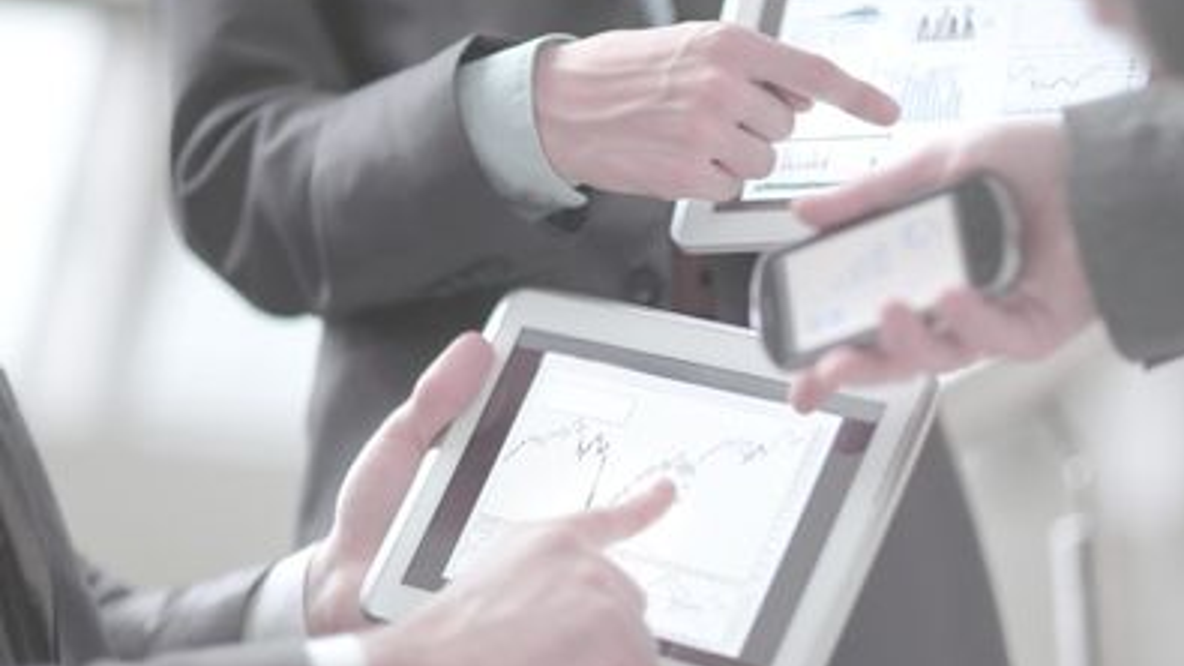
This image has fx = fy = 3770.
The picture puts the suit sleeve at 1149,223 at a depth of 1.75 m.
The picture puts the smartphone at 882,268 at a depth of 1.77 m.
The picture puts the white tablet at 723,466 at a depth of 1.97 m.
